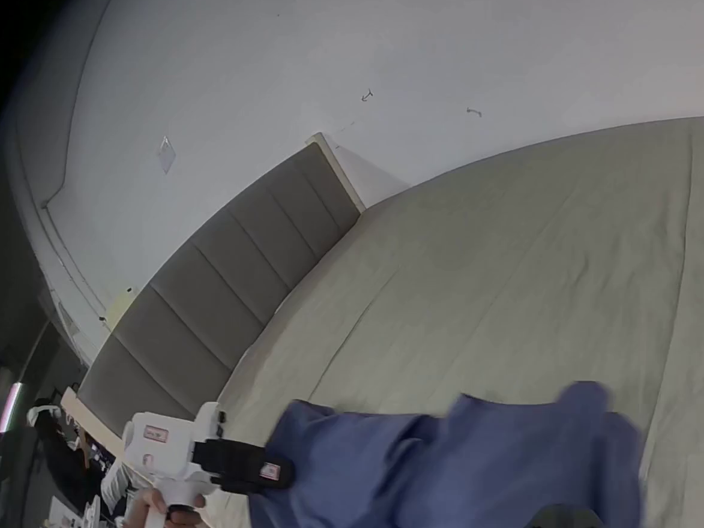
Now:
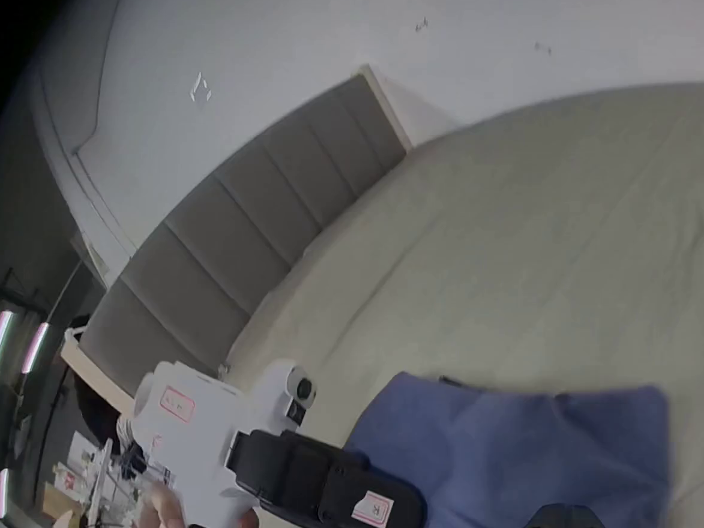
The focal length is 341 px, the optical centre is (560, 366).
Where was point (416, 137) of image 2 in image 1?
[368, 199]
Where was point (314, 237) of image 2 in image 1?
[284, 298]
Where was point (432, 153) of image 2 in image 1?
[383, 215]
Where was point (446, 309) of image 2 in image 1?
[400, 350]
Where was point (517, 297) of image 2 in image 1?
[450, 336]
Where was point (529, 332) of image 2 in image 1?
[458, 360]
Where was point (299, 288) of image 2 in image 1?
[276, 344]
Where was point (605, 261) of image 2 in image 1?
[512, 301]
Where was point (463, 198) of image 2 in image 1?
[409, 259]
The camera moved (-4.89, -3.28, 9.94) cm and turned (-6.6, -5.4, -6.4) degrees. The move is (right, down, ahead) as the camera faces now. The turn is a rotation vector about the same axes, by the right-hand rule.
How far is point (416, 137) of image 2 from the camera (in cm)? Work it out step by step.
Same point in image 1: (368, 199)
Lens distortion: too large to triangulate
Estimated depth ≈ 97.9 cm
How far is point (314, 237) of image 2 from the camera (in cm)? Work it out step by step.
Same point in image 1: (284, 298)
Lens distortion: too large to triangulate
Estimated depth ≈ 72.8 cm
